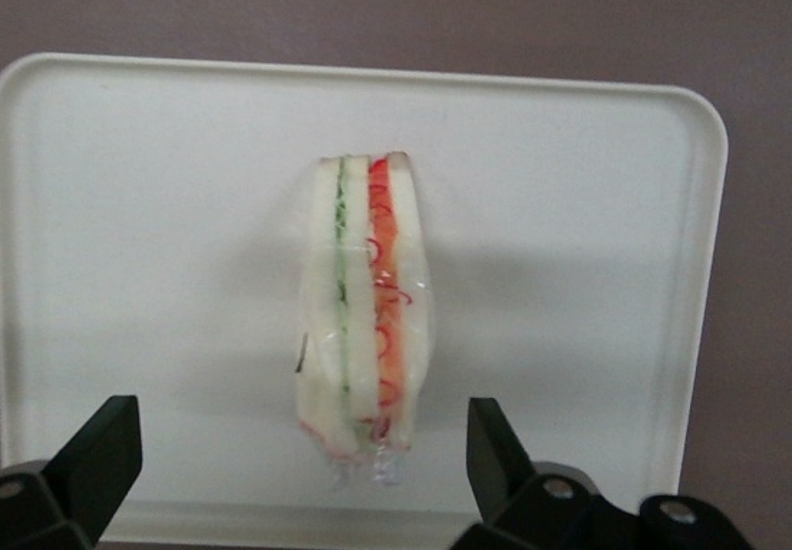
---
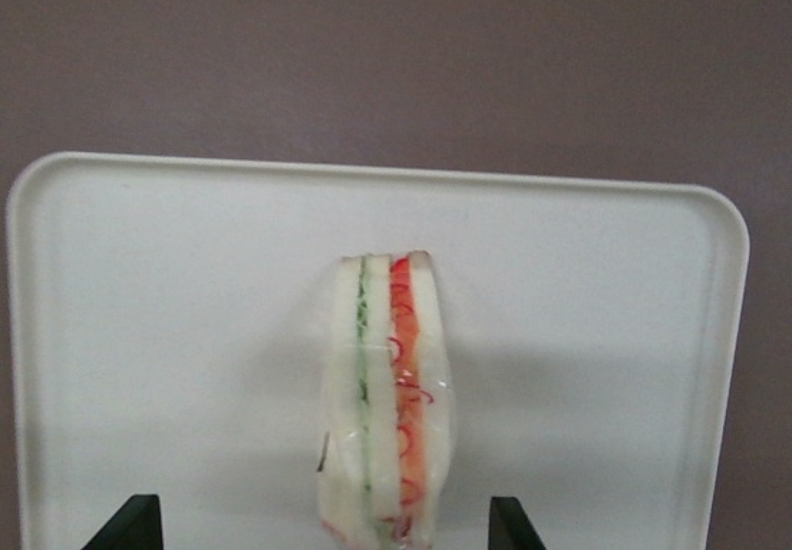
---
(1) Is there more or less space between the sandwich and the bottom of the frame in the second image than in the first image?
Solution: Less
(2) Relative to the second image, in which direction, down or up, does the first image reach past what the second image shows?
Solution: Down
